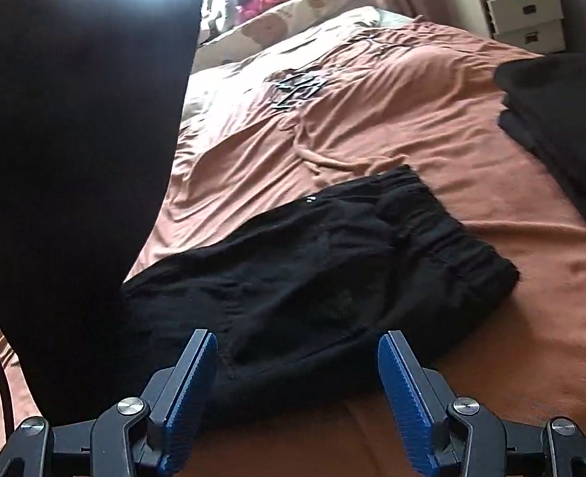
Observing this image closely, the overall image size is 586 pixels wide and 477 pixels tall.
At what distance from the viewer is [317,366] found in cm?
21.5

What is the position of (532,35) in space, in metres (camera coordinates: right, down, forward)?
(0.890, -0.765, 1.004)

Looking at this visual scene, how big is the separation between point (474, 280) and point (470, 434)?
0.582 feet

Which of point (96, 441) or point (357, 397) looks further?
point (357, 397)

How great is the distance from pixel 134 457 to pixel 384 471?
18.0 cm

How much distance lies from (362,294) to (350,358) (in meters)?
0.05

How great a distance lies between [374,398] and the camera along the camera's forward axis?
0.703ft

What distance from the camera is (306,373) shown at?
0.708 ft

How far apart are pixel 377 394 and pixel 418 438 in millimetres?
150

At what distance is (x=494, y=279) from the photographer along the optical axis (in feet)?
0.72

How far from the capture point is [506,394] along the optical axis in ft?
0.60

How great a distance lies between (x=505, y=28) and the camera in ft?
3.30

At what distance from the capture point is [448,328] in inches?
8.52

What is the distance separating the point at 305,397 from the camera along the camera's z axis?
214mm

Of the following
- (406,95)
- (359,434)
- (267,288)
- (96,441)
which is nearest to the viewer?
(96,441)

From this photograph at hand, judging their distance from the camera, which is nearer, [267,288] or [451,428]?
[451,428]

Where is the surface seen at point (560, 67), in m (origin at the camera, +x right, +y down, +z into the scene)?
(0.255, -0.165, 0.253)
